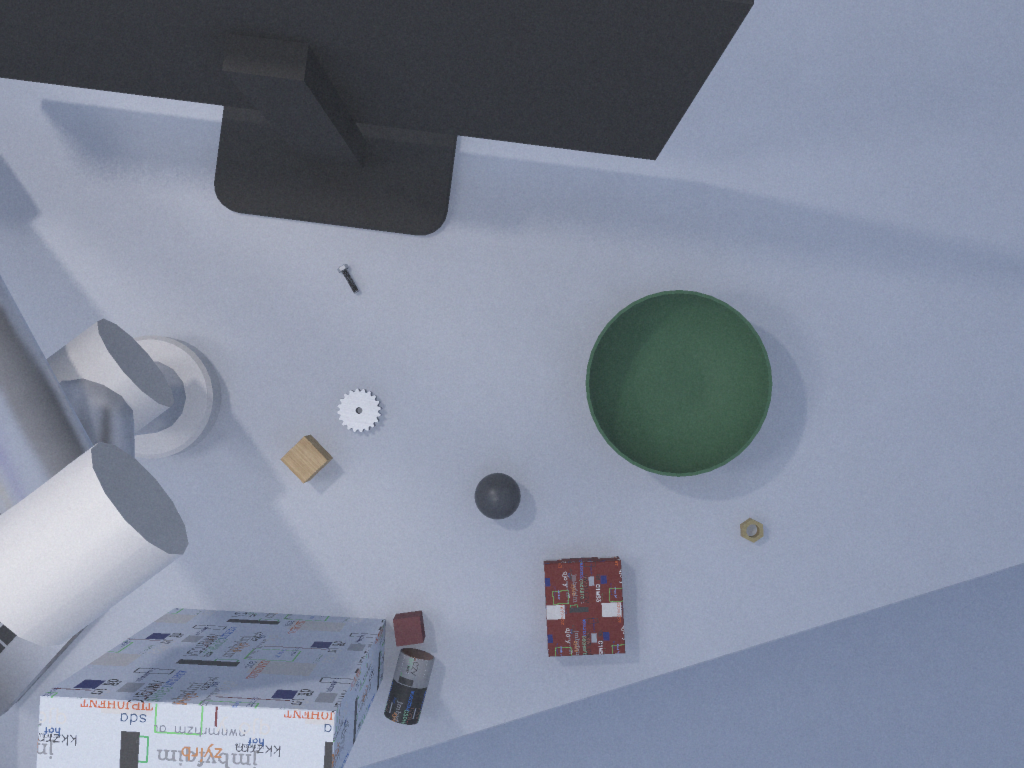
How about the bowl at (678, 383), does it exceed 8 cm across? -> yes
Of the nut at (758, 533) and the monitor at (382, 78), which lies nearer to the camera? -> the monitor
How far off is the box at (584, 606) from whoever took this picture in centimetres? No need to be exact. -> roughly 93 cm
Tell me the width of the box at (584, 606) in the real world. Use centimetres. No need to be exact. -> roughly 7 cm
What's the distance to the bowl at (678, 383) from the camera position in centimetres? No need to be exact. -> roughly 95 cm
